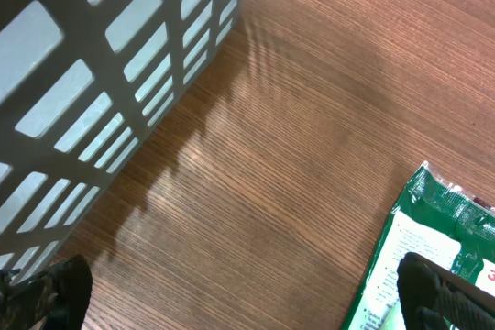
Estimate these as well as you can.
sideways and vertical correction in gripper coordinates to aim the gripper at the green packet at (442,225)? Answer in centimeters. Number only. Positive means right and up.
[15.2, -7.0]

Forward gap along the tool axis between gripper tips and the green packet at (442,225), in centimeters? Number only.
11.6

